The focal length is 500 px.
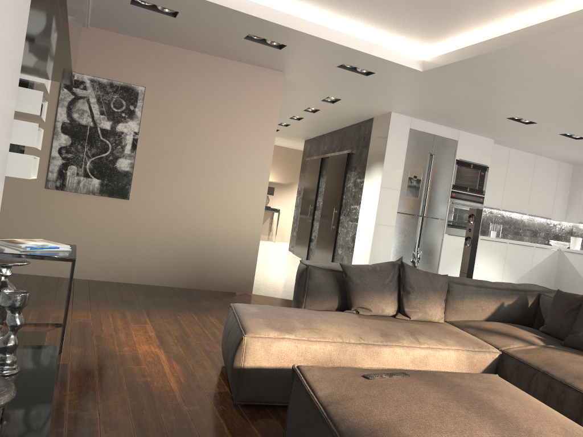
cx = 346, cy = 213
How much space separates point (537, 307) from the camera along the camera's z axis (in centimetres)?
393

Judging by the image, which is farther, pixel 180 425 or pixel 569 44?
pixel 569 44

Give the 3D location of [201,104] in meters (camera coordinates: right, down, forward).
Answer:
(-1.54, -1.15, 5.32)

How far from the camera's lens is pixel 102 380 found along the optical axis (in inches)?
104

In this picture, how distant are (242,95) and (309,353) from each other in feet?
11.8

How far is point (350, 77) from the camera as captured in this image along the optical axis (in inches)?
211

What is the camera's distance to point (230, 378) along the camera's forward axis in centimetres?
259

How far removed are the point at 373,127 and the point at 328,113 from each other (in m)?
0.76

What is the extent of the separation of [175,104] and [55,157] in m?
1.25

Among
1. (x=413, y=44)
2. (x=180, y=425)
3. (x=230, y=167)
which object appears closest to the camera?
(x=180, y=425)

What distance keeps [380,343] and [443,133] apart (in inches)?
197

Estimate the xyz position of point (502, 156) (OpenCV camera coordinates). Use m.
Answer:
(2.53, -0.93, 8.14)

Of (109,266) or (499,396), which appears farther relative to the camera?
(109,266)

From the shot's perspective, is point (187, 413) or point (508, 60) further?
point (508, 60)

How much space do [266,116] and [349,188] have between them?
2654mm

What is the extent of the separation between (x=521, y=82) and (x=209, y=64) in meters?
3.18

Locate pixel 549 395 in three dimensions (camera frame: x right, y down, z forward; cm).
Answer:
(104, 94, 258)

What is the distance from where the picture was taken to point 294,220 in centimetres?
1113

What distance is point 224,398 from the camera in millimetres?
2650

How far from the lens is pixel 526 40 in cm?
366

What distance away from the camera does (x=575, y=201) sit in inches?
348

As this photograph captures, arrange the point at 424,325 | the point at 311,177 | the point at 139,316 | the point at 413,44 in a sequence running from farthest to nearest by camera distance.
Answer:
the point at 311,177, the point at 413,44, the point at 139,316, the point at 424,325

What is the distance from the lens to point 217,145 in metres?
5.40
